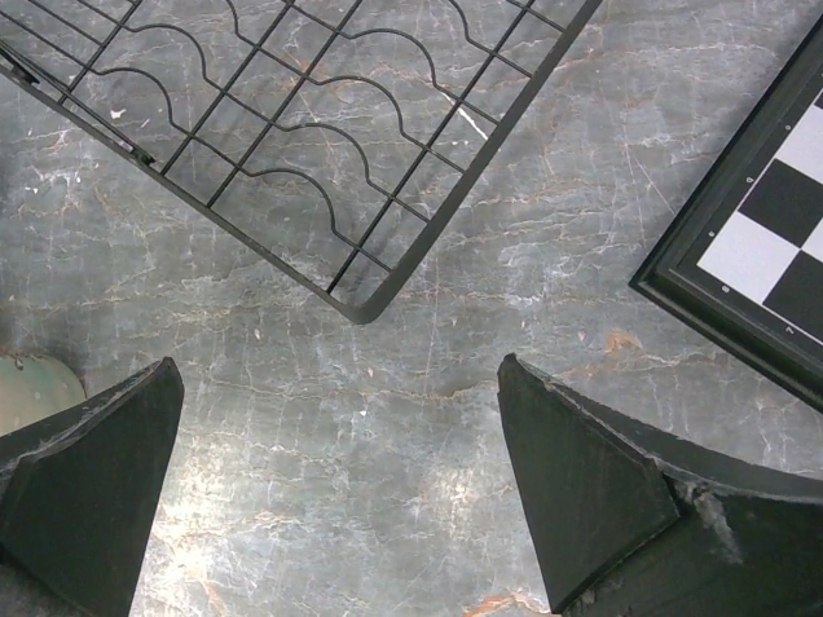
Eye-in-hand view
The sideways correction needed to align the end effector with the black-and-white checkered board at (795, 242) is 229 mm right.
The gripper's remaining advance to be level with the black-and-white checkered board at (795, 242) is 121 mm.
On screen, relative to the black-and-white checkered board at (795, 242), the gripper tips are lower.
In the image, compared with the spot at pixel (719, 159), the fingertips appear lower.
